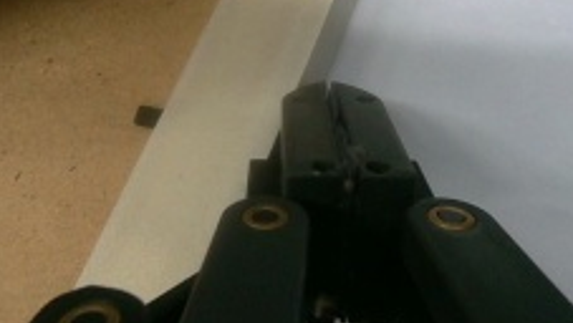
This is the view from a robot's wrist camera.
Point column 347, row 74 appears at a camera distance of 12 centimetres.
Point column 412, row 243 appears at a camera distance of 7 centimetres.
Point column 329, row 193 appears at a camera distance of 7 centimetres.
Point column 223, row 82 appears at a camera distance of 10 centimetres.
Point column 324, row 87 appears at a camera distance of 9 centimetres.
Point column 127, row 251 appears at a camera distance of 9 centimetres.
